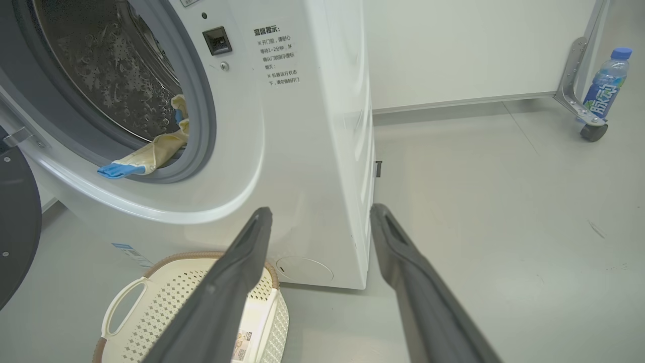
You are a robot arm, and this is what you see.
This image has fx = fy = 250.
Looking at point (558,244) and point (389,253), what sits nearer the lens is point (389,253).
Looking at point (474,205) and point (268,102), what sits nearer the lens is point (268,102).
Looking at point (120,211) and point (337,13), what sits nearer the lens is point (337,13).
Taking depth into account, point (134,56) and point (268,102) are 465 millimeters apart.
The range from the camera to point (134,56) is 495 millimeters.
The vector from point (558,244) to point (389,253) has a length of 596 millimeters.
